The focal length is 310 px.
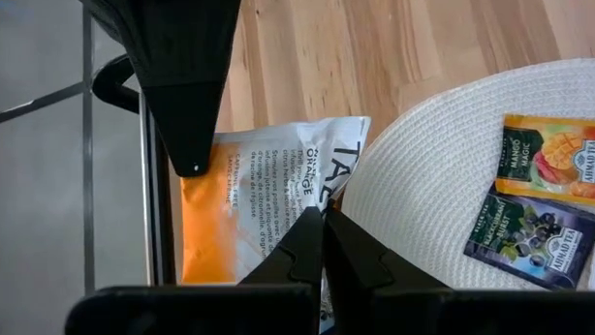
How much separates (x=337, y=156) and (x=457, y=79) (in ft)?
0.727

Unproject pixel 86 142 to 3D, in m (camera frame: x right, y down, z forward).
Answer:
(-1.181, -0.138, 1.753)

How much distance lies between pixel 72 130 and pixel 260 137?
2.137 metres

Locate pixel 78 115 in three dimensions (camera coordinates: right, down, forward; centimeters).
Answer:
(-127.2, -30.0, 181.4)

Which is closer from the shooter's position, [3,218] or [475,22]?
[475,22]

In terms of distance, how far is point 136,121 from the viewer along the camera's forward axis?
5.304 ft

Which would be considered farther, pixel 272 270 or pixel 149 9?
pixel 149 9

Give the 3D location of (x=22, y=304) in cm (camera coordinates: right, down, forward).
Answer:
(-156.2, 78.0, 177.1)

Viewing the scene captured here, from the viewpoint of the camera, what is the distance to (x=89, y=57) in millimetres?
1840

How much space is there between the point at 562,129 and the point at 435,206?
11.3 cm

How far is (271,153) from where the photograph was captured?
0.123 meters

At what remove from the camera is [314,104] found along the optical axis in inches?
12.97

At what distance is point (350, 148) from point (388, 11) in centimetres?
25.8

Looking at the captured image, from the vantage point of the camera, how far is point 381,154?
0.295 m

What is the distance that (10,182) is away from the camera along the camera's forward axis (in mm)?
1972

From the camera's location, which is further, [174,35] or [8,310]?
[8,310]

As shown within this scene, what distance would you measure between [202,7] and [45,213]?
7.339 ft

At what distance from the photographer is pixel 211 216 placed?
126mm

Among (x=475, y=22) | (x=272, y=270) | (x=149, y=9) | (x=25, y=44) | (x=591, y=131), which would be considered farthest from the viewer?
(x=25, y=44)

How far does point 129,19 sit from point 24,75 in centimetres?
269.5

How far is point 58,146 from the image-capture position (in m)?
1.841

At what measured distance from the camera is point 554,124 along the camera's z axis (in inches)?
9.67

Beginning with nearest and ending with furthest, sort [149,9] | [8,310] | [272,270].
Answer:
[272,270]
[149,9]
[8,310]
